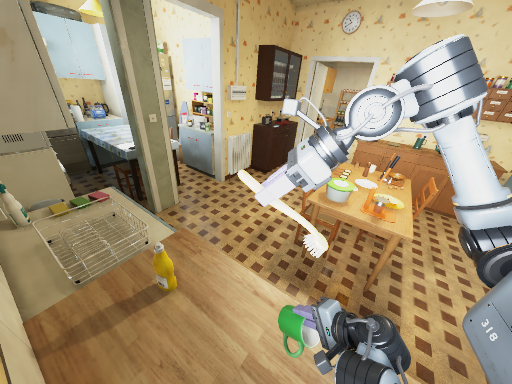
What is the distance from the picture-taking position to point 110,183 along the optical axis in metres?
3.19

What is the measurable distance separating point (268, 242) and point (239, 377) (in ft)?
5.75

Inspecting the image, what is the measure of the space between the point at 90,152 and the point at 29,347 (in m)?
3.75

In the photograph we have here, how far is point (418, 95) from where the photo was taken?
23.9 centimetres

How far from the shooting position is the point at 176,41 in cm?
366.0

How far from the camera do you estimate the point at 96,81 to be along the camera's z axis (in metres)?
3.55

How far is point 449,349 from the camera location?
4.783 ft

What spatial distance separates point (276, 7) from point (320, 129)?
4098 mm

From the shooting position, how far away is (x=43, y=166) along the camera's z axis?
207.5cm

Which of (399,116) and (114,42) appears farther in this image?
(114,42)

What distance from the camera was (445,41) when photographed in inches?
8.42

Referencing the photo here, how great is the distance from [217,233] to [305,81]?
3.53m

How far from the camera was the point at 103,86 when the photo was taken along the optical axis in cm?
356.9

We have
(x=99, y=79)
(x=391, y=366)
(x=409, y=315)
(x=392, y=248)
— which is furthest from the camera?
(x=99, y=79)

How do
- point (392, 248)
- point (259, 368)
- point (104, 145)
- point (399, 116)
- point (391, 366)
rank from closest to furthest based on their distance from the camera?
point (399, 116)
point (391, 366)
point (259, 368)
point (392, 248)
point (104, 145)

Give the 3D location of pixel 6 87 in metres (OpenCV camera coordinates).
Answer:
(-0.580, -0.243, 0.449)

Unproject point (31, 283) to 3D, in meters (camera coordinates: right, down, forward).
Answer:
(-0.890, 0.363, 0.765)

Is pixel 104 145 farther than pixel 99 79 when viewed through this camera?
No

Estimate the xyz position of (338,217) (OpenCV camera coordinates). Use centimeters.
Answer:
(73.0, 22.6, 170.9)

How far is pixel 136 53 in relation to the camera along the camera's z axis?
1822mm

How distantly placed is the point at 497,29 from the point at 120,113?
225.36 inches

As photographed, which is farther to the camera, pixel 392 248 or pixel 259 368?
pixel 392 248

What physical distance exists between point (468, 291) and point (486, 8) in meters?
3.45
